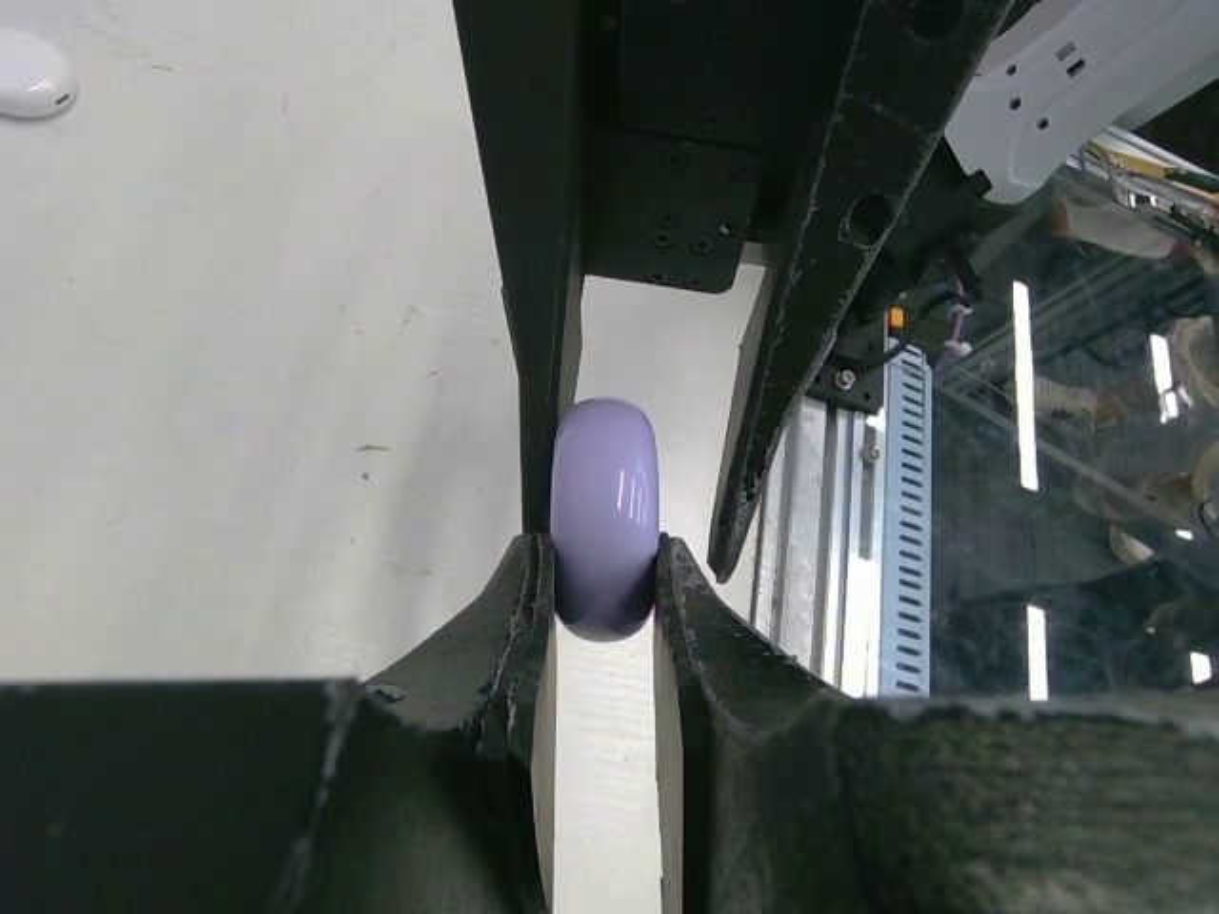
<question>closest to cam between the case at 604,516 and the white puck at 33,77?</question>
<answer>The closer one is the case.</answer>
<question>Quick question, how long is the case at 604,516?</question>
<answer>Roughly 4.7 centimeters.</answer>
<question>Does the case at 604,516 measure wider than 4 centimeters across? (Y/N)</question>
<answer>N</answer>
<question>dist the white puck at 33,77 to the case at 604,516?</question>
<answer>About 45.6 centimeters, straight-line.</answer>
